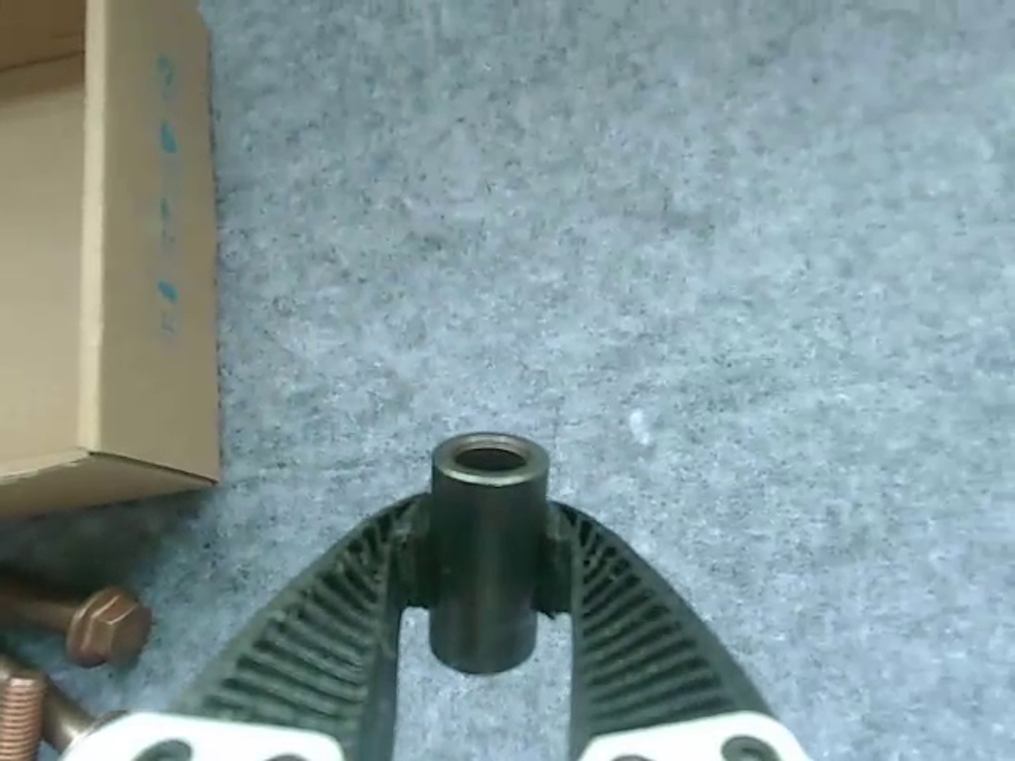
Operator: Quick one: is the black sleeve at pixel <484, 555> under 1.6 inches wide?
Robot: yes
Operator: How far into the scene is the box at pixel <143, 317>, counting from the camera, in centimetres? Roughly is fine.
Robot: 17
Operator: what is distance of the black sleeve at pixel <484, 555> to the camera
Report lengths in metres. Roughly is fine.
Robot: 0.11
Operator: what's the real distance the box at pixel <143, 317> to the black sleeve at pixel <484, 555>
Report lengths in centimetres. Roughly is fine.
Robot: 11
